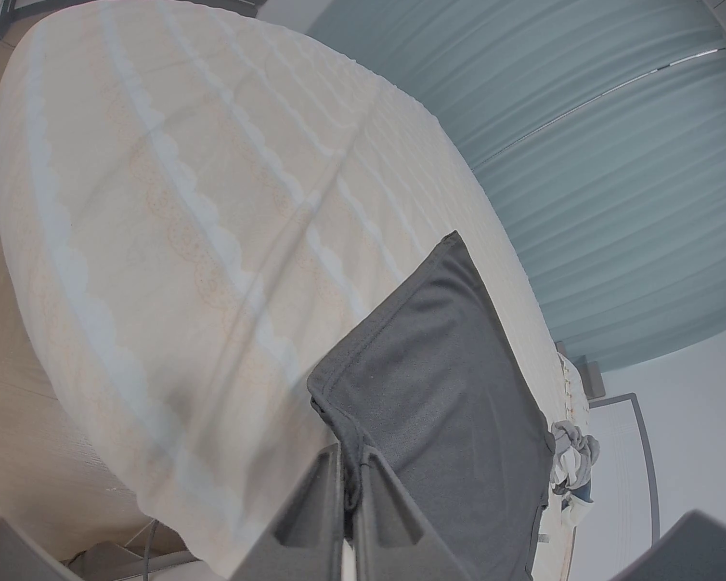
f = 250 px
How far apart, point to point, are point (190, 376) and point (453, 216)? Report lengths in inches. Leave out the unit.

19.9

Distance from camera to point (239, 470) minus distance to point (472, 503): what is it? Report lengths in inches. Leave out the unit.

-3.7

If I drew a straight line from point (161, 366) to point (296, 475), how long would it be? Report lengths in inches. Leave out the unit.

3.4

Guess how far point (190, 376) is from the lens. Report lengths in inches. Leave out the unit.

3.7

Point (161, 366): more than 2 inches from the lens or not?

yes

